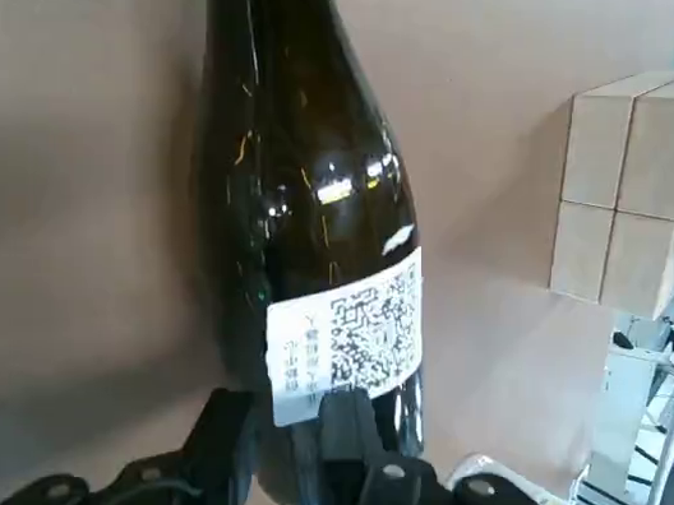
The surface at (341,376) is how far from the camera?
A. 16.8 cm B. 8.3 cm
Answer: A
depth of the surface at (375,319)
A. 16.8 cm B. 9.2 cm
Answer: A
Tell me the distance from the camera to the surface at (261,72).
A. 45.8 cm B. 26.0 cm C. 14.7 cm D. 80.6 cm
Answer: C
The surface at (165,190): more than 40 cm from the lens or not?
A. Yes B. No
Answer: B
As seen in the photo, which lies farther from the camera: the surface at (379,397) or the surface at (327,100)?
A. the surface at (327,100) B. the surface at (379,397)
Answer: B
